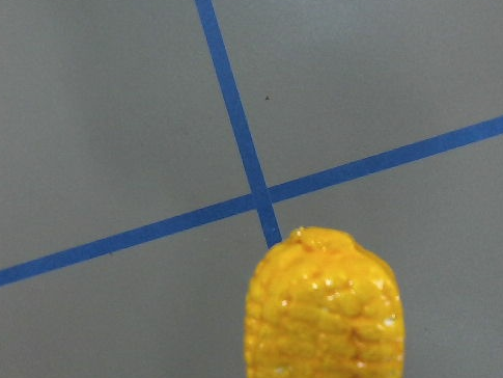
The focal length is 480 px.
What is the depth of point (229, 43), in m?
0.299
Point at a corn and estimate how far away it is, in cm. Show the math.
Pixel: (326, 334)
Edges: (246, 317), (402, 317)
Size in pixels = 402 − 246 = 156 px
True size ≈ 4.5 cm
Distance from the camera = focal length × true size / size in pixels = 480 × 4.5 / 156 = 13.8 cm
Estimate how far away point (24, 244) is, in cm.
31.1
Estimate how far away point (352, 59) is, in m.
0.291
